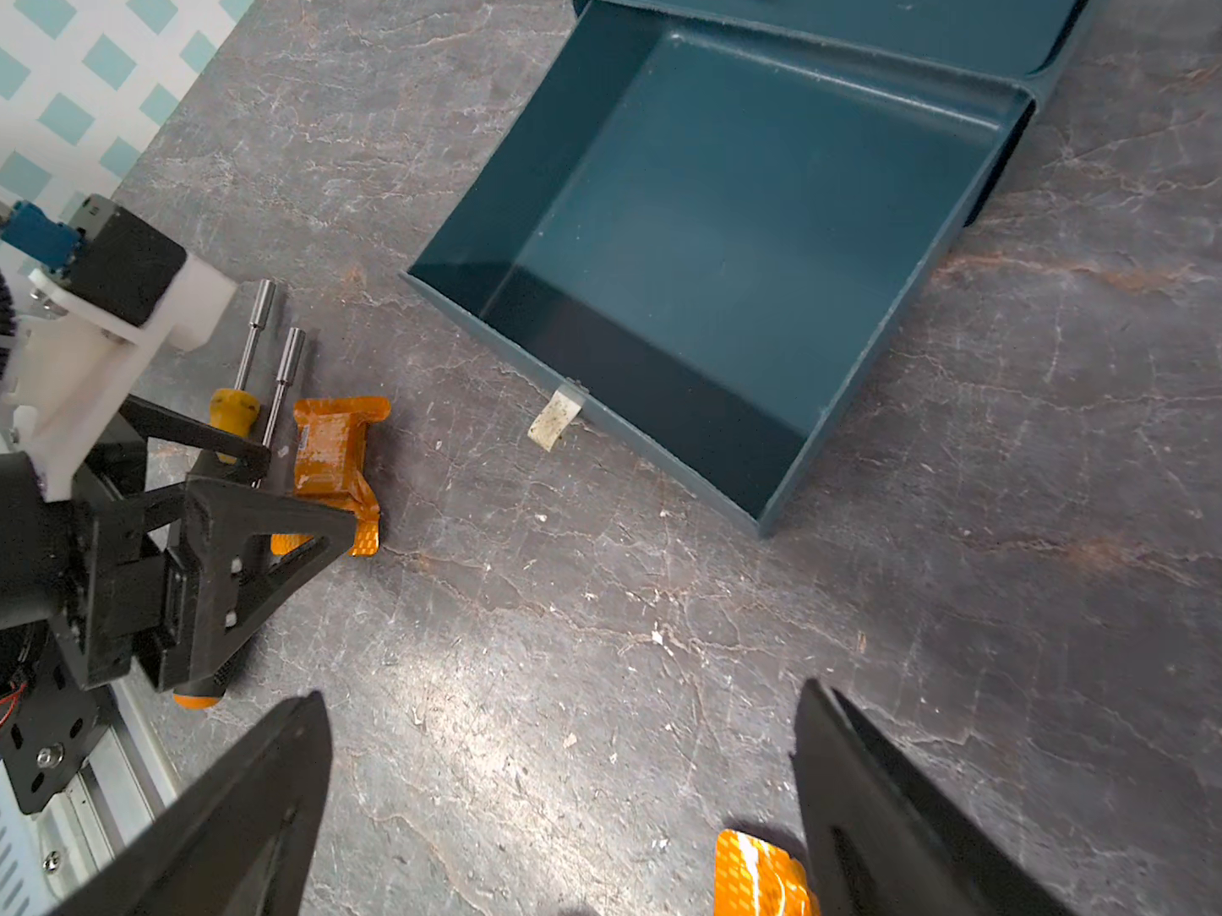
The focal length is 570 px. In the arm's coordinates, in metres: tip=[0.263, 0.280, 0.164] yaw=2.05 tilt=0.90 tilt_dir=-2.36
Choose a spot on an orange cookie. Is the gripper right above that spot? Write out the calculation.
Orange cookie: at (761, 891)
Spot straight below the gripper: (683, 698)
Gap right in the picture ≈ 0.023 m
Gap up in the picture ≈ -0.055 m
Picture right, in the arm's axes = (cos(yaw), sin(yaw)) = (cos(2.05), sin(2.05)) = (-0.461, 0.887)
Picture up, in the arm's axes = (-sin(yaw), cos(yaw)) = (-0.887, -0.461)
Move = gap right × picture right + gap up × picture up = 0.023 × (-0.461, 0.887) + (-0.055) × (-0.887, -0.461) = (0.038, 0.046) m
Target = tip + move = (0.263, 0.280) + (0.038, 0.046) = (0.301, 0.326) m
Length of the move = √(0.038² + 0.046²) = 0.060 m
Lined up (within 0.02 m)? 0.060 ≥ 0.02, so no
